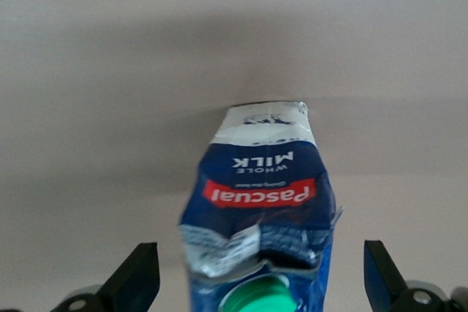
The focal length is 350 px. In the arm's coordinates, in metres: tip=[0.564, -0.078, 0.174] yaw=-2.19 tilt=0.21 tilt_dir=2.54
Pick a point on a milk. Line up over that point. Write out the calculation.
Milk: pixel (261, 205)
Spot straight below the gripper: (261, 247)
Gap right in the picture ≈ 0.002 m
Gap up in the picture ≈ 0.023 m
Picture right, in the arm's axes = (cos(yaw), sin(yaw)) = (cos(-2.19), sin(-2.19)) = (-0.580, -0.814)
Picture up, in the arm's axes = (-sin(yaw), cos(yaw)) = (0.814, -0.580)
Move = gap right × picture right + gap up × picture up = 0.002 × (-0.580, -0.814) + 0.023 × (0.814, -0.580) = (0.018, -0.015) m
Target = tip + move = (0.564, -0.078) + (0.018, -0.015) = (0.582, -0.093) m
Length of the move = √(0.018² + (-0.015)²) = 0.023 m
Lined up already (within 0.02 m)? 0.023 ≥ 0.02, so no
